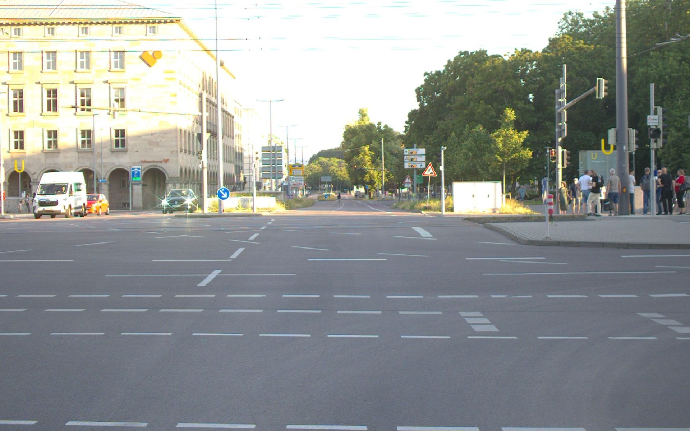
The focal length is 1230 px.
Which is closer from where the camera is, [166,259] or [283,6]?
[166,259]

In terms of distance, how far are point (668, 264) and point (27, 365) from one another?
13.5m

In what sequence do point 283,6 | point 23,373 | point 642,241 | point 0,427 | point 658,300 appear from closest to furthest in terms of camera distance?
point 0,427 < point 23,373 < point 658,300 < point 642,241 < point 283,6

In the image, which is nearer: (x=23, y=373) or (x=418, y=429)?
(x=418, y=429)

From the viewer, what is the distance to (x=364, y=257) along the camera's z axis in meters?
23.7

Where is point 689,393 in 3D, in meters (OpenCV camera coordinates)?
(2.66, 1.39, 9.45)

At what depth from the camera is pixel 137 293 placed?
54.8 feet

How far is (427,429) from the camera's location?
7.95 metres

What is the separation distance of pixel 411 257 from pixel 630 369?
12944mm

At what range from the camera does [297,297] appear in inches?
639

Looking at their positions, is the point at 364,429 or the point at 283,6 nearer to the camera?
the point at 364,429

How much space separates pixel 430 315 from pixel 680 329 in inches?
113

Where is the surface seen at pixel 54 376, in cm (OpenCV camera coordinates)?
(-229, 131, 980)

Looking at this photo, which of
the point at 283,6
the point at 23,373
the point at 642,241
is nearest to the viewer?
the point at 23,373

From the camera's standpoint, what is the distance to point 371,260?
22.7 metres

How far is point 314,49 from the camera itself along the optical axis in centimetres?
3899

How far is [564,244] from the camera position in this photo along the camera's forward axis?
25.8 m

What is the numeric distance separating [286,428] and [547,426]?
5.59ft

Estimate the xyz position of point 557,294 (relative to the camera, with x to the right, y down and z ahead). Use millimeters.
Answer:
(2921, 1123, 16740)

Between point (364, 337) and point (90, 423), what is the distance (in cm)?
476

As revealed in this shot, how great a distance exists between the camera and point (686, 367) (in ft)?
35.2

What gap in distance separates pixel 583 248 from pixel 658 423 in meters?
17.2

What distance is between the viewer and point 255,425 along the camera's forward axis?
7954mm
